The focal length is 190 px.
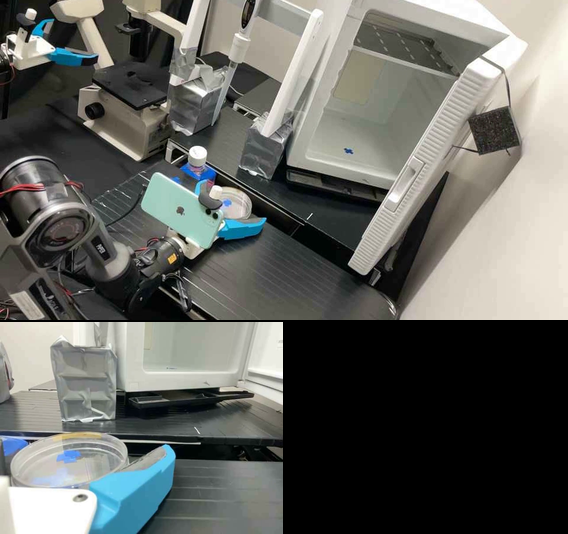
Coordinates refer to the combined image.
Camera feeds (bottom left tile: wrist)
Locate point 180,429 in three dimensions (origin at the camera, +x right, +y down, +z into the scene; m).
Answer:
(0.057, 0.003, 0.297)

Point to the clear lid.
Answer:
(86, 438)

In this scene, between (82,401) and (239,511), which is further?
(82,401)

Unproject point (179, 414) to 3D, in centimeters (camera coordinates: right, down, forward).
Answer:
(7.0, -2.7, 37.2)

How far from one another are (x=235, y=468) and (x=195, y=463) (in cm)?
3.9

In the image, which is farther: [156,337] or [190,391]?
[156,337]

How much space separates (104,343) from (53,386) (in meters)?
0.284

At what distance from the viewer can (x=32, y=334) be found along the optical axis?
69.5cm

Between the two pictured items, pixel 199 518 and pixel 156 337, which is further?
pixel 156 337

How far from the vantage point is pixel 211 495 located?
0.155 m

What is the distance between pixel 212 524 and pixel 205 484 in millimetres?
41

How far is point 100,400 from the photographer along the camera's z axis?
31.3 centimetres

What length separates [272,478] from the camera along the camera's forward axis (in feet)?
0.586

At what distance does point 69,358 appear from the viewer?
282 mm

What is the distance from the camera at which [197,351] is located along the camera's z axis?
575 millimetres

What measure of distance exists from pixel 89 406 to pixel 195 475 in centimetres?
20.8

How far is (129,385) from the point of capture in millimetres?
342

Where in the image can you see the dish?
(95, 462)

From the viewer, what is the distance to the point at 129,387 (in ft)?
1.123
